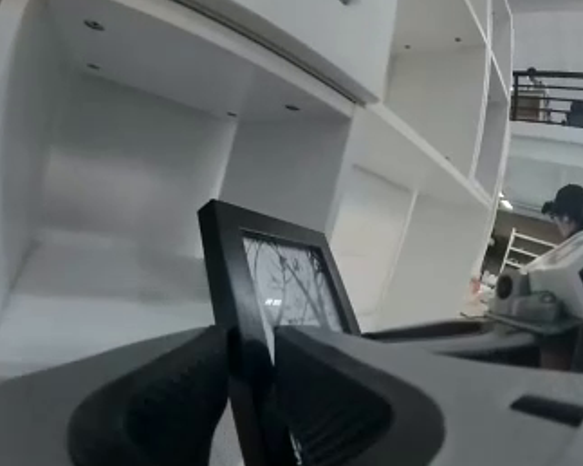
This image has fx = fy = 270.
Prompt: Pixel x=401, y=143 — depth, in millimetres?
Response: 341 millimetres

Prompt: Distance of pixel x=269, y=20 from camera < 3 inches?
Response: no

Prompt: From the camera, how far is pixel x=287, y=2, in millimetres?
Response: 146 millimetres

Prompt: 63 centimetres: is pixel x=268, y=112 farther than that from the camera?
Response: no

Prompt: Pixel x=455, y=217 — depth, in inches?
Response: 32 inches

